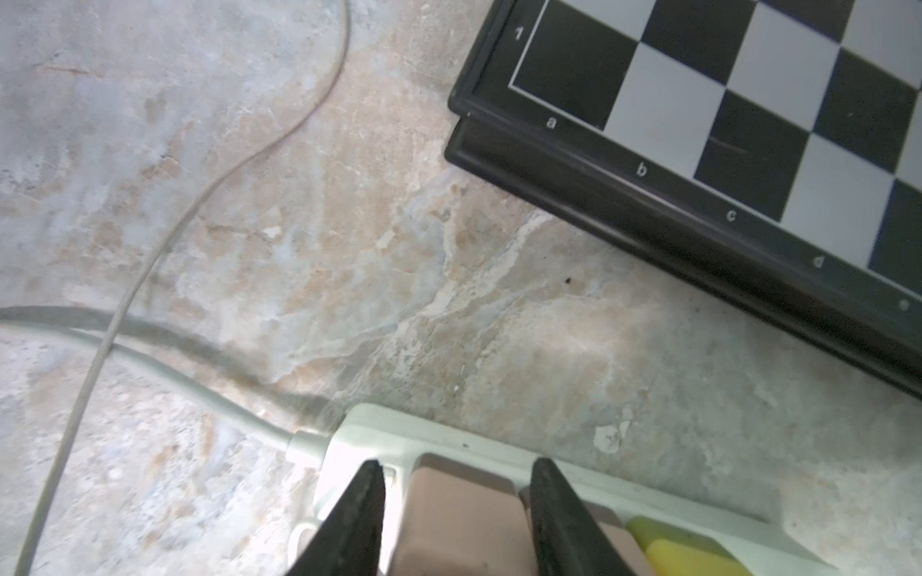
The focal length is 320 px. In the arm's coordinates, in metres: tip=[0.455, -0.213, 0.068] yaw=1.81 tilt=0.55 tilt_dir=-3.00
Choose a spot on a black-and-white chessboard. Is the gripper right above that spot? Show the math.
Black-and-white chessboard: at (754, 104)
Spot straight below the gripper: (449, 422)
Offset right in the picture: about 0.119 m
Offset up in the picture: about 0.121 m
Picture right, in the arm's axes = (cos(yaw), sin(yaw)) = (cos(1.81), sin(1.81)) = (-0.237, 0.972)
Picture up, in the arm's axes = (-sin(yaw), cos(yaw)) = (-0.972, -0.237)
Move = offset right * picture right + offset up * picture up = 0.119 * (-0.237, 0.972) + 0.121 * (-0.972, -0.237) = (-0.146, 0.087) m
New position = tip + move = (0.455, -0.213) + (-0.146, 0.087) = (0.309, -0.126) m
Distance to move = sqrt((-0.146)^2 + 0.087^2) = 0.170 m
Lined up (within 0.02 m)? 0.170 >= 0.02, so no
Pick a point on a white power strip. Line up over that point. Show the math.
White power strip: at (389, 437)
Spot straight below the gripper: (449, 422)
Offset right in the picture: about -0.024 m
Offset up in the picture: about 0.002 m
Picture right, in the arm's axes = (cos(yaw), sin(yaw)) = (cos(1.81), sin(1.81)) = (-0.237, 0.972)
Picture up, in the arm's axes = (-sin(yaw), cos(yaw)) = (-0.972, -0.237)
Move = offset right * picture right + offset up * picture up = -0.024 * (-0.237, 0.972) + 0.002 * (-0.972, -0.237) = (0.004, -0.024) m
New position = tip + move = (0.455, -0.213) + (0.004, -0.024) = (0.459, -0.237) m
Distance to move = sqrt(0.004^2 + (-0.024)^2) = 0.024 m
Lined up already (within 0.02 m)? 0.024 >= 0.02, so no
